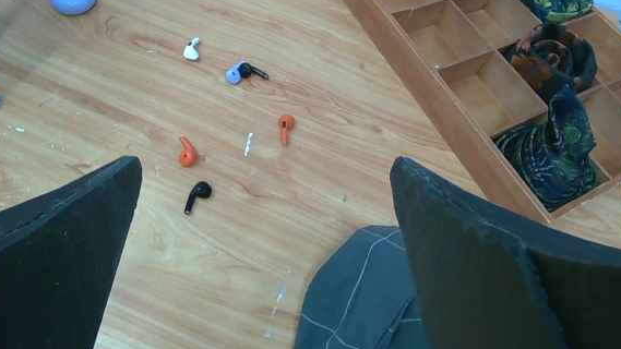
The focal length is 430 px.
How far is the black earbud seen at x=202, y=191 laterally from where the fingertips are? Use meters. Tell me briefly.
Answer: For the black earbud seen at x=202, y=191: 0.067 m to the left.
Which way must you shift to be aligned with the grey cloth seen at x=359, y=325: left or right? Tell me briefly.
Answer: I'm going with right.
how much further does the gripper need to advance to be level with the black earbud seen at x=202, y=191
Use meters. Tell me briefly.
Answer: Still 0.114 m.
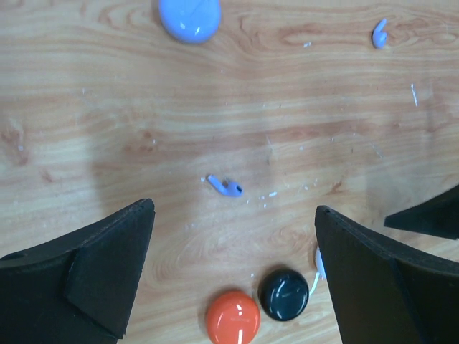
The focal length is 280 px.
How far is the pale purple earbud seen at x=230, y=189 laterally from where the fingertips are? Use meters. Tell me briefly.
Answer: For the pale purple earbud seen at x=230, y=189: 0.004 m to the left.
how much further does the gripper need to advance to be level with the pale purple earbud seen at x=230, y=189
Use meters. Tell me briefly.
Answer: Still 0.066 m.
